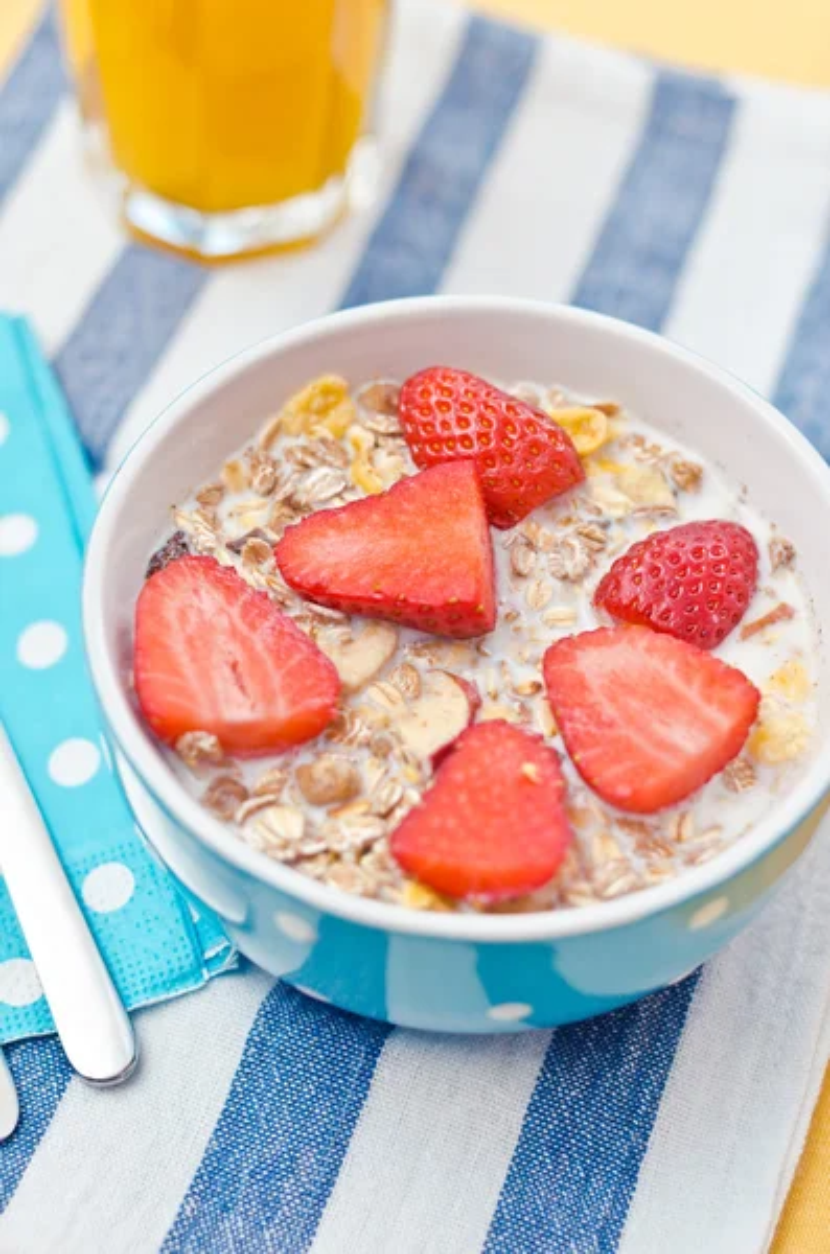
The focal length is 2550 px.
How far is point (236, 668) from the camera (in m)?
0.441
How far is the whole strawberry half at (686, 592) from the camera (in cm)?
45.8
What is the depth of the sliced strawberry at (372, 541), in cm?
45.6
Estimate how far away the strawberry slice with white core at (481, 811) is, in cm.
42.4
